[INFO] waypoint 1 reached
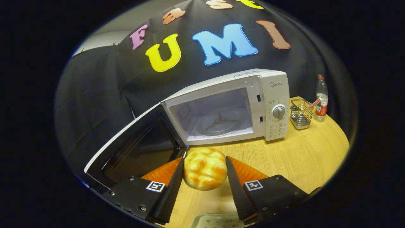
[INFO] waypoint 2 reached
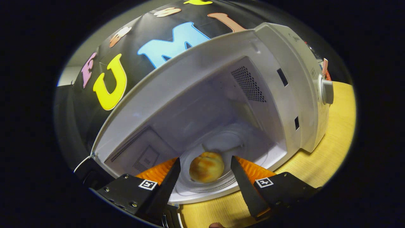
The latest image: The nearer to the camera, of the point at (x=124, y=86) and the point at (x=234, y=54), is the point at (x=234, y=54).
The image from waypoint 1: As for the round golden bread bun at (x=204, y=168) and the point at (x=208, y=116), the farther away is the point at (x=208, y=116).
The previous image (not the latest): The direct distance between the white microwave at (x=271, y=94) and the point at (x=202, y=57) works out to 537 millimetres.
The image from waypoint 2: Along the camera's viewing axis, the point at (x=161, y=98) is 83 millimetres out.
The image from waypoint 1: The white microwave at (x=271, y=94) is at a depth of 210 millimetres.
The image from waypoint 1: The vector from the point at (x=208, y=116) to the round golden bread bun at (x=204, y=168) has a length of 402 millimetres.
